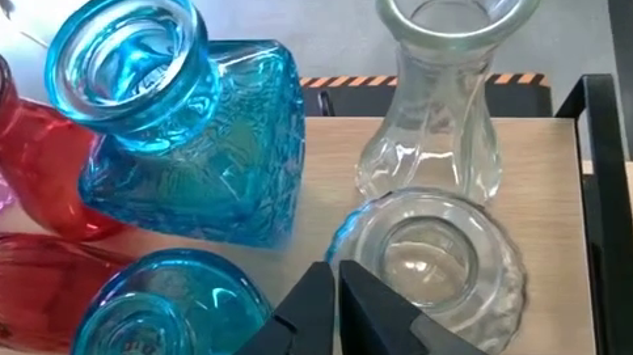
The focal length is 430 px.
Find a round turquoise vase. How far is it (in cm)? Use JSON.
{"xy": [161, 317], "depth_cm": 12.0}
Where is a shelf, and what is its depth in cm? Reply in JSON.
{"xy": [543, 232], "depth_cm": 19.3}
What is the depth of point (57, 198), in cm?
19.6
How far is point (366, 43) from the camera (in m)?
1.48
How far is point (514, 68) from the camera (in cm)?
133.5
